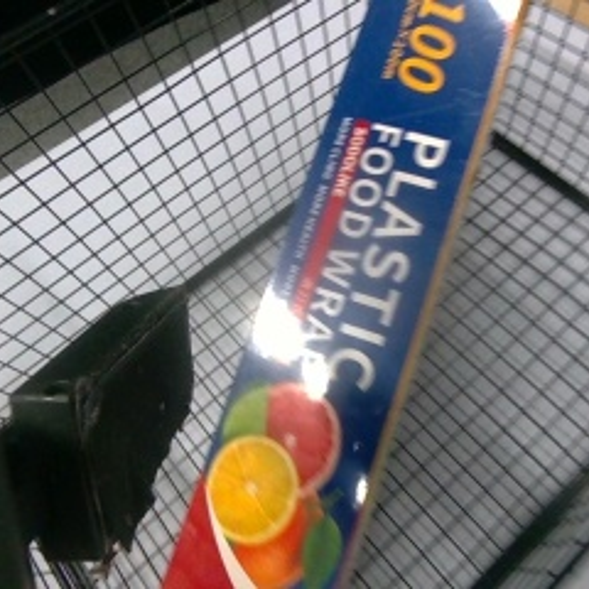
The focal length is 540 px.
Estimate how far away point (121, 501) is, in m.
0.069
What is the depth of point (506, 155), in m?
0.318
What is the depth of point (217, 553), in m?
0.159
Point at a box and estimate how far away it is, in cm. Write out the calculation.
Position in the image: (379, 246)
Opposite edges: (274, 270), (423, 322)
Size in the image = √((423 − 274)² + (322 − 270)²) = 158 px
Actual size ≈ 4.9 cm
Distance = focal length × actual size / size in the image = 540 × 4.9 / 158 = 16.7 cm
